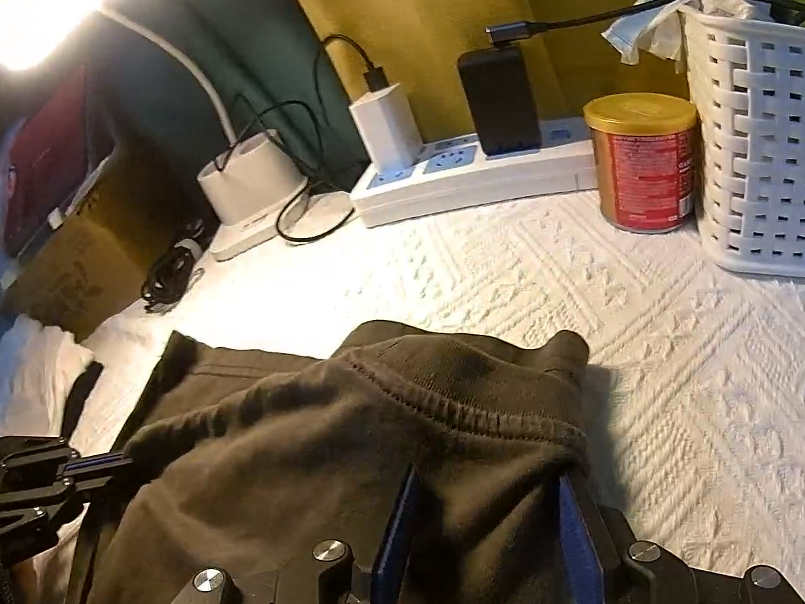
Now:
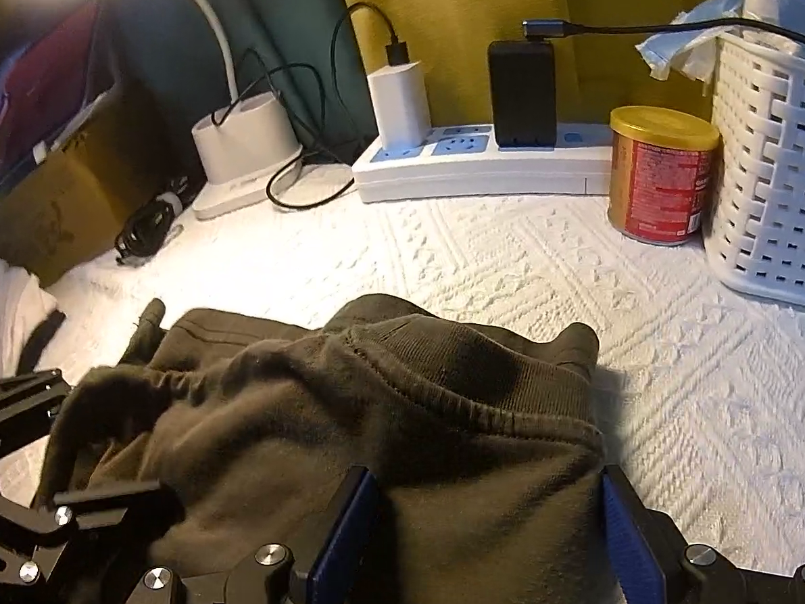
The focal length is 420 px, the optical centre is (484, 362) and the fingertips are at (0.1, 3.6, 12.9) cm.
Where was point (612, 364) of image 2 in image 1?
[604, 363]
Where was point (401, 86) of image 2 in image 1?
[383, 110]
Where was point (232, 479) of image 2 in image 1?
[253, 502]
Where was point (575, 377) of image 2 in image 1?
[559, 381]
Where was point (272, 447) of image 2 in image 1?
[288, 468]
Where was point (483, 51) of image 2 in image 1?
[454, 65]
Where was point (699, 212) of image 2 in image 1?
[689, 194]
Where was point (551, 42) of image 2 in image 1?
[519, 44]
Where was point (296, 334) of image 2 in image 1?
[307, 364]
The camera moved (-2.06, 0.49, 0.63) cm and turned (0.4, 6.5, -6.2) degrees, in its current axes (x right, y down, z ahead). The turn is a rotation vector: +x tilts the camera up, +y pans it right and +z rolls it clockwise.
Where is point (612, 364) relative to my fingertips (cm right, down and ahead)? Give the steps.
Same point in image 1: (604, 363)
Lens distortion: small
With the camera's turn undone = (604, 363) rotated by (-0.4, -6.5, 6.2) degrees = (553, 376)
Shift in x = 553 - 612 = -59 px
Pixels from centre = 553 - 484 = 69 px
Depth = (focal length × move right - pixels from centre × move ahead) / shift = (420 × (-2.06) - 69 × 0.63) / (-59) = (-865.2 - 43.47) / (-59) = -908.67 / (-59) = 15.4 cm
Right of the camera ≈ 4.9 cm
Down from the camera ≈ 0.1 cm
From the fingertips = (right, down, depth) - fingertips = (4.9, 0.1, 15.4) - (0.1, 3.6, 12.9) = (4.8, -3.5, 2.5) cm
Would closing now pinch that exact spot? no
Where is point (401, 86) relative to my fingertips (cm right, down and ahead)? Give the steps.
Same point in image 1: (383, 110)
Lens distortion: too large to triangulate
Depth by eye ≈ 21.2 cm
Right of the camera ≈ -5.1 cm
Down from the camera ≈ -16.9 cm
From the fingertips = (right, down, depth) - fingertips = (-5.1, -16.9, 21.2) - (0.1, 3.6, 12.9) = (-5.2, -20.5, 8.3) cm
Would closing now pinch that exact spot? no
